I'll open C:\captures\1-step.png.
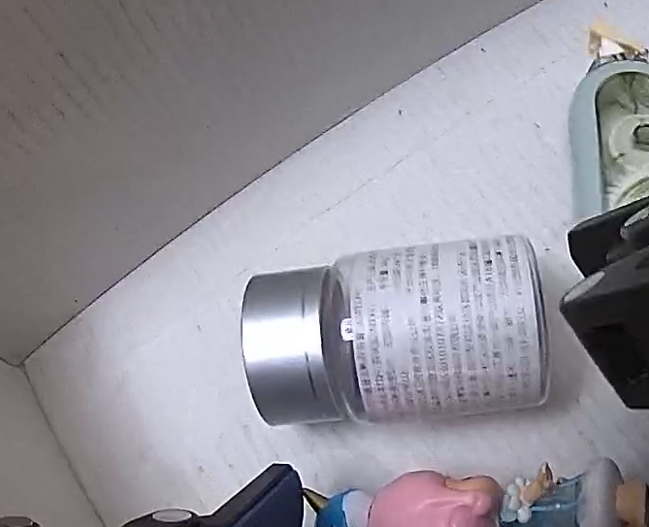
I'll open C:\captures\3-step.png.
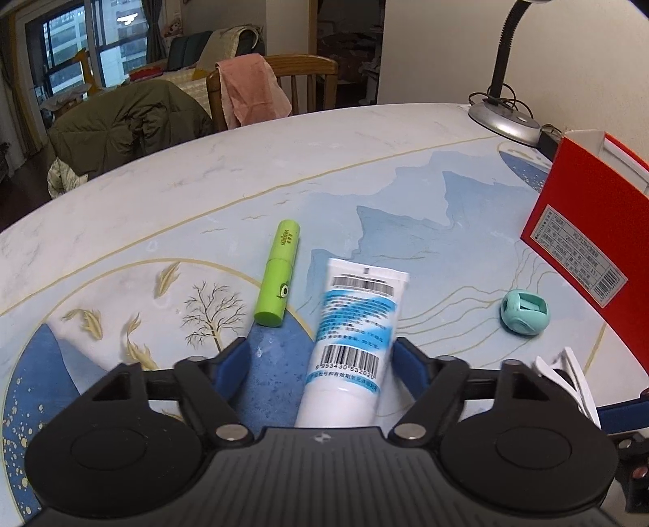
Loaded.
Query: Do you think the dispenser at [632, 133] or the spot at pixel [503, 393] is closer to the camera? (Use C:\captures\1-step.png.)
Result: the spot at pixel [503, 393]
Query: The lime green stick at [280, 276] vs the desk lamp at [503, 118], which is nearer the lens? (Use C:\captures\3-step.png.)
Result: the lime green stick
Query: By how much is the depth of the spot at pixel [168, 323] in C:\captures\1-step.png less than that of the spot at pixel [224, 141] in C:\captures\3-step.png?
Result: 141 mm
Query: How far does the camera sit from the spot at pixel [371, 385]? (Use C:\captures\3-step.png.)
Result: around 122 mm
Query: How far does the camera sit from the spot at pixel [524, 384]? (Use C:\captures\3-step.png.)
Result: around 72 mm
